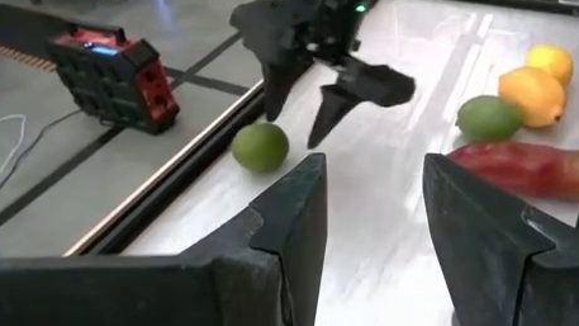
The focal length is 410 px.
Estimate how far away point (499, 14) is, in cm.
62.6
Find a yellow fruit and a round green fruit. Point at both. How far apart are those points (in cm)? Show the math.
Yellow fruit: at (531, 88), depth ≈ 40.5 cm
Round green fruit: at (261, 138), depth ≈ 38.5 cm
Offset across the image ≈ 26.8 cm
Depth offset = 40.5 - 38.5 = 2.0 cm
Straight-line distance = √(offset across the image² + depth offset²) = √(26.8² + 2.0²) = 26.9 cm
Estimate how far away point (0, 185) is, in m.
1.599
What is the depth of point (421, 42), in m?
0.579
